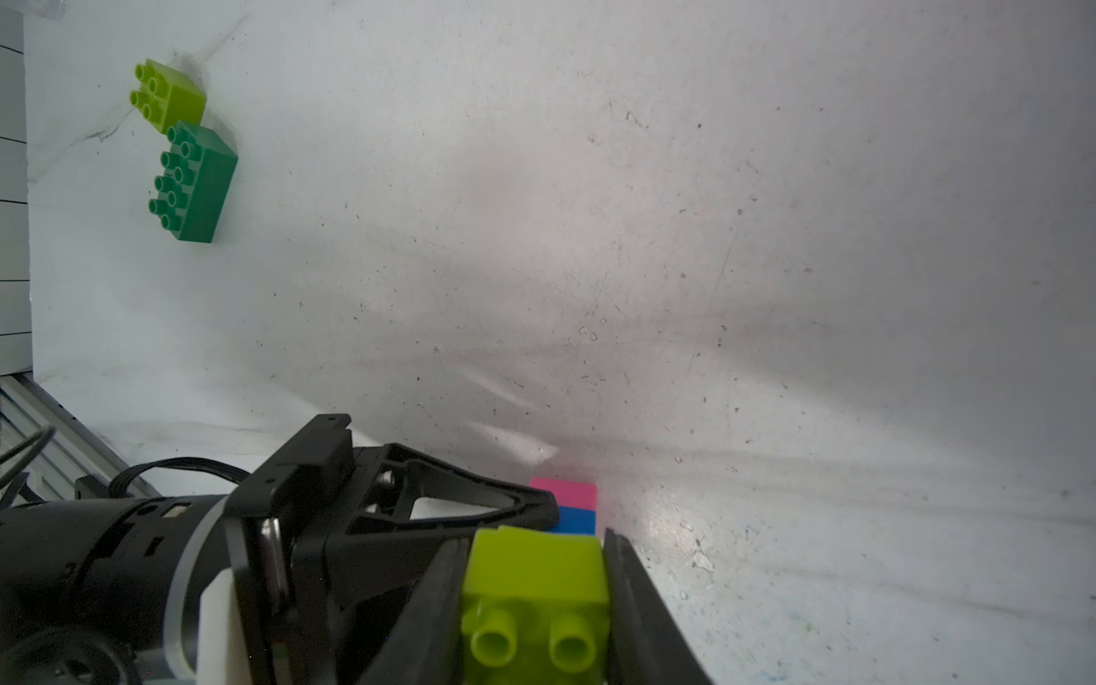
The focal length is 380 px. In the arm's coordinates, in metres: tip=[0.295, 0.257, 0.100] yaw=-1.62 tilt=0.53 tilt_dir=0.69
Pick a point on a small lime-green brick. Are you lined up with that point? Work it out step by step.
Small lime-green brick: at (534, 583)
Going straight down, the gripper lands at: (535, 562)
Error right in the picture: about 0.008 m
Error up in the picture: about 0.009 m (measured parallel to the ground, though from here the point appears below the landing spot)
Picture right, in the arm's axes = (cos(yaw), sin(yaw)) = (cos(-1.62), sin(-1.62)) = (-0.049, -0.999)
Picture up, in the arm's axes = (-sin(yaw), cos(yaw)) = (0.999, -0.049)
Move = error right * picture right + error up * picture up = 0.008 * (-0.049, -0.999) + 0.009 * (0.999, -0.049) = (0.009, -0.008) m
Target = tip + move = (0.295, 0.257) + (0.009, -0.008) = (0.304, 0.249) m
Length of the move = sqrt(0.009^2 + (-0.008)^2) = 0.012 m
Lined up (within 0.02 m)? 0.012 < 0.02, so yes
